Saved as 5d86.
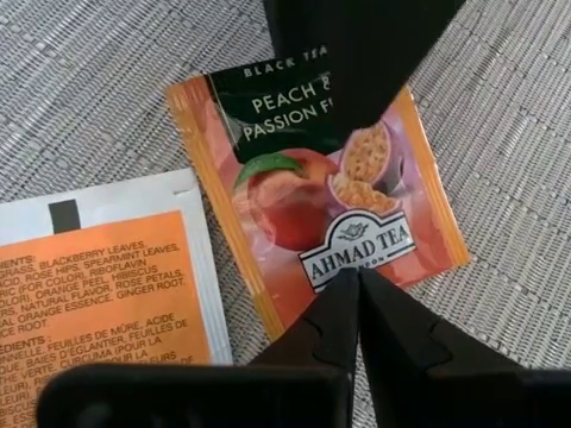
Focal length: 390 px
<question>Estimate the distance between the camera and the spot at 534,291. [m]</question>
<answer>Somewhere near 0.105 metres.</answer>
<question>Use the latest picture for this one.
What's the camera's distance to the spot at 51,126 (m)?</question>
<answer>0.098 metres from the camera.</answer>
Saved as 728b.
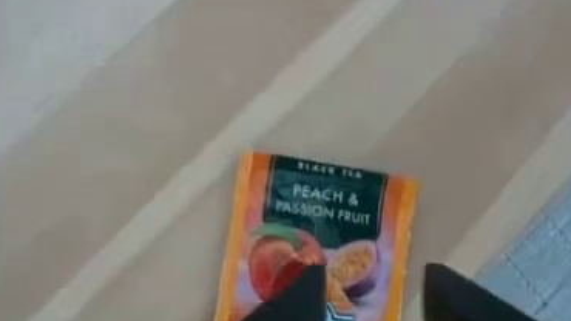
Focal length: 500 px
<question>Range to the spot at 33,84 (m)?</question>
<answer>It's roughly 0.185 metres from the lens.</answer>
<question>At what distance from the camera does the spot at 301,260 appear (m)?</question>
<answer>About 0.176 metres.</answer>
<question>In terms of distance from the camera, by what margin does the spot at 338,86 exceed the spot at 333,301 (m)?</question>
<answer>The spot at 338,86 is 0.108 metres farther back.</answer>
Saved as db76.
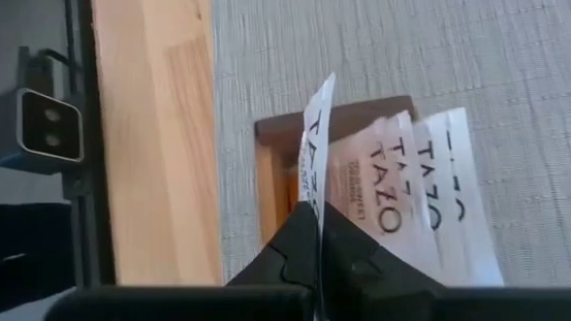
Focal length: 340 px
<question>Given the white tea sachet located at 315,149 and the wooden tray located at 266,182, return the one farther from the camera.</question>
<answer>The wooden tray is farther.</answer>
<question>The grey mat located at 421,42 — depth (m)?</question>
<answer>0.204 metres, roughly.</answer>
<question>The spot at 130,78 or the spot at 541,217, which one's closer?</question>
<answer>The spot at 541,217, by the look of it.</answer>
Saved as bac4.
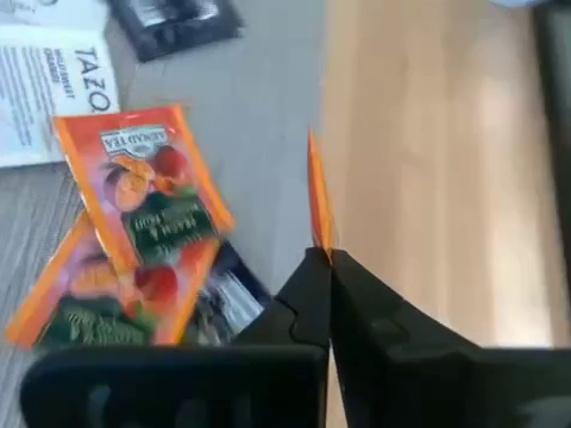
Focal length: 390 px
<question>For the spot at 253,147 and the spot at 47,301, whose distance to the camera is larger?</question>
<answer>Looks like the spot at 253,147.</answer>
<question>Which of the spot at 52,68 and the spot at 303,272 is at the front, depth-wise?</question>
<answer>That's the spot at 303,272.</answer>
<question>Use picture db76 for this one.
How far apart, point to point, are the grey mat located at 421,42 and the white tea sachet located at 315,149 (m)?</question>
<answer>approx 0.145 metres</answer>
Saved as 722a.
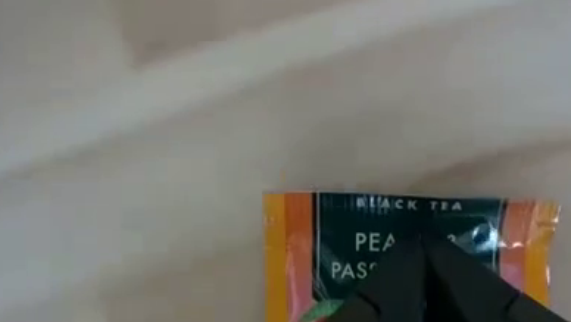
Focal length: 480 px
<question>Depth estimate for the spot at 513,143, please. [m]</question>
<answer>It's about 0.100 metres away.</answer>
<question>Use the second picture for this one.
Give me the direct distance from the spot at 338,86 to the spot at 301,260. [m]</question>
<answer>It's about 0.067 metres.</answer>
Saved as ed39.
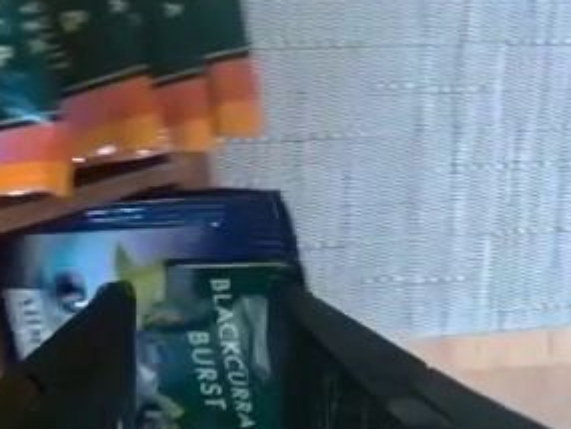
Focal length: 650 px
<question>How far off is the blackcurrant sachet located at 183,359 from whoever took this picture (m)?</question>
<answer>Its depth is about 0.114 metres.</answer>
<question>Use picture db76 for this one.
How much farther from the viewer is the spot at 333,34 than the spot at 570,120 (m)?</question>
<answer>Something like 0.042 metres.</answer>
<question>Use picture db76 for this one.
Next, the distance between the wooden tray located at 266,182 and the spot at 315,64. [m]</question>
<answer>roughly 0.099 metres</answer>
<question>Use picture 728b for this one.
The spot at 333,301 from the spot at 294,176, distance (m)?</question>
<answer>My estimate is 0.101 metres.</answer>
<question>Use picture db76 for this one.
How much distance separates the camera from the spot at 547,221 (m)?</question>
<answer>0.169 metres, roughly.</answer>
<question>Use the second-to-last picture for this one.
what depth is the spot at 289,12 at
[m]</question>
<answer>Estimated at 0.105 metres.</answer>
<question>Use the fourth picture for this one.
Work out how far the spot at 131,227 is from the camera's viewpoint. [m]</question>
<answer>0.178 metres from the camera.</answer>
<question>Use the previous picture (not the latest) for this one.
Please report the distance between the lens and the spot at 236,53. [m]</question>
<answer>The depth is 0.106 metres.</answer>
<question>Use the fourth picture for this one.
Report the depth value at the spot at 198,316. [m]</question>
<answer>Around 0.184 metres.</answer>
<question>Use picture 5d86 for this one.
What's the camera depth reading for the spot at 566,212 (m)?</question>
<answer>About 0.110 metres from the camera.</answer>
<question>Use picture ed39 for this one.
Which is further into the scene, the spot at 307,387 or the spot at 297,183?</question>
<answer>The spot at 297,183 is deeper.</answer>
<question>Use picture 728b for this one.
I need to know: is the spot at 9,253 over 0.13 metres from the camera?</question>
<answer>yes</answer>
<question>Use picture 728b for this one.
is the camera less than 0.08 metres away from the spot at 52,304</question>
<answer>no</answer>
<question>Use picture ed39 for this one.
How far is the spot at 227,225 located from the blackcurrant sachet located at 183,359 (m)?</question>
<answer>roughly 0.026 metres</answer>
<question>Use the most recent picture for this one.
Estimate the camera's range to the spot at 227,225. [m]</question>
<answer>It's about 0.111 metres away.</answer>
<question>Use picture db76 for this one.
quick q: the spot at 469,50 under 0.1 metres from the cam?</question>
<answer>no</answer>
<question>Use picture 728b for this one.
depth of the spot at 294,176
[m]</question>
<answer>It's 0.183 metres away.</answer>
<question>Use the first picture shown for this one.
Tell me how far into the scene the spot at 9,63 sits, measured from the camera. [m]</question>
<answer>0.099 metres, roughly.</answer>
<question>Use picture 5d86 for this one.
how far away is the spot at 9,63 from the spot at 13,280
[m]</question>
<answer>About 0.053 metres, straight-line.</answer>
